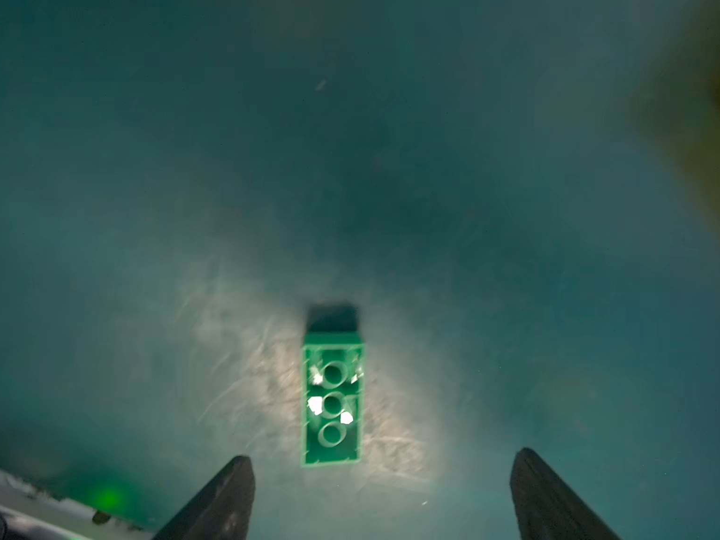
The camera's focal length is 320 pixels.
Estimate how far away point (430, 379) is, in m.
0.20
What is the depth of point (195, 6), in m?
0.14
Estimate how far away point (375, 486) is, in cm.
20.4
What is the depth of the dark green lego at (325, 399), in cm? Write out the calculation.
Physical size ~ 3.0 cm
Edge pixels: (304, 399), (363, 399)
Apparent size = 363 - 304 = 59 px
Depth = focal length * physical size / apparent size = 320 * 3.0 / 59 = 16.3 cm
